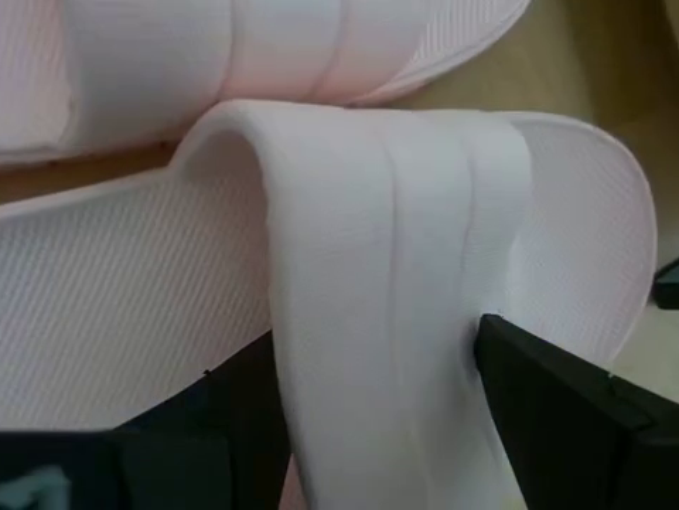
(1) Any idea how far the spot at pixel 62,88 is from the wide strap at 386,285? No need to be exact. Don't use digits.
Solution: Seventy-four millimetres
